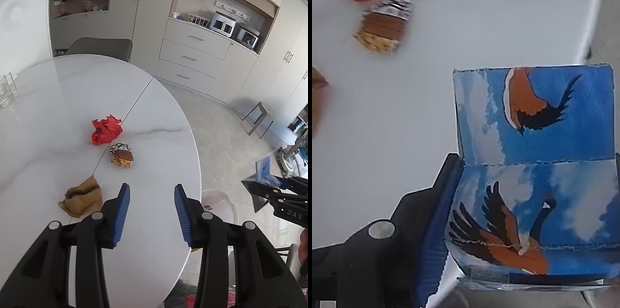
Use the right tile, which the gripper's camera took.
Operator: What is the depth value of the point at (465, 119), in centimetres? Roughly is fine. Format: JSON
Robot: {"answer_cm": 11}
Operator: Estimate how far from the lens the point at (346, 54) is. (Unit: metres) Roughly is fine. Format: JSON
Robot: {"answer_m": 0.36}
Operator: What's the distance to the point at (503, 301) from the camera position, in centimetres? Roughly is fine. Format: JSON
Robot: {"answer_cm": 96}
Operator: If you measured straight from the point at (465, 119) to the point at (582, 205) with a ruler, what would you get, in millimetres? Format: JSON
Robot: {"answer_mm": 42}
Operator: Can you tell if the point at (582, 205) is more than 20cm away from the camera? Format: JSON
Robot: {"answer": false}
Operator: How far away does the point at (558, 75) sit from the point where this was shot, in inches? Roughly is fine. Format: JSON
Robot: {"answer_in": 4}
